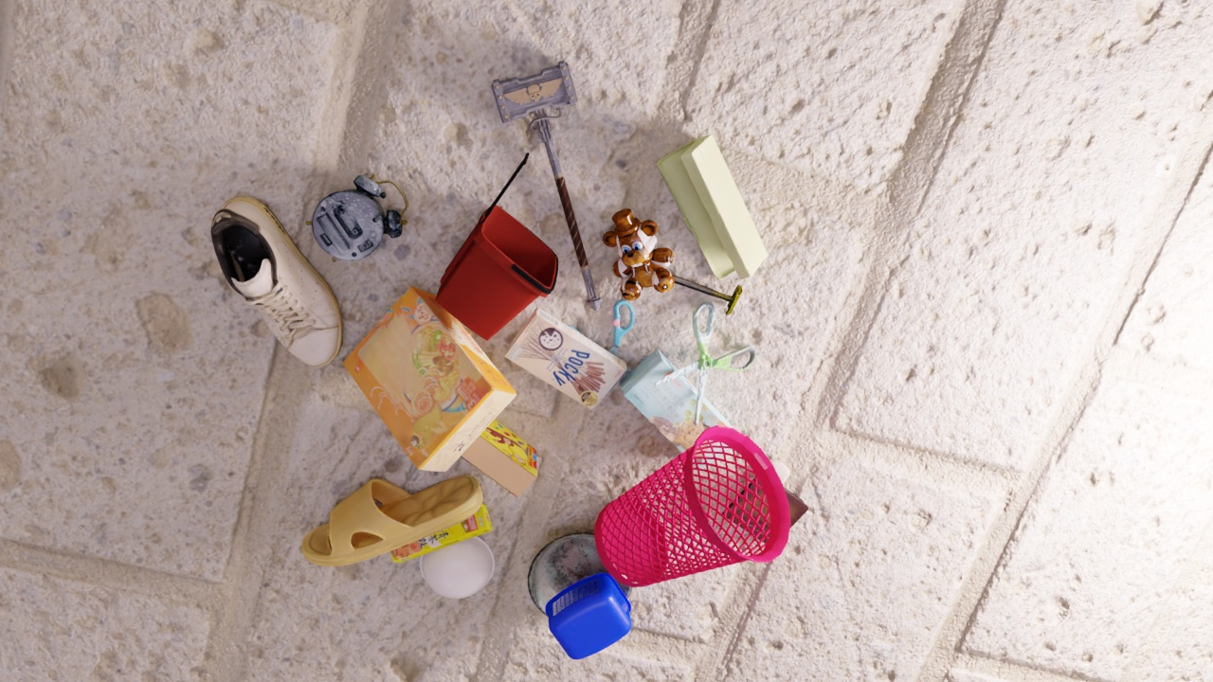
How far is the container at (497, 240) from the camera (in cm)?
108.9
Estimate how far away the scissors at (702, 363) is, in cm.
119.6
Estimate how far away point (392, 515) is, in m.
1.172
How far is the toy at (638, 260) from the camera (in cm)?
114.7
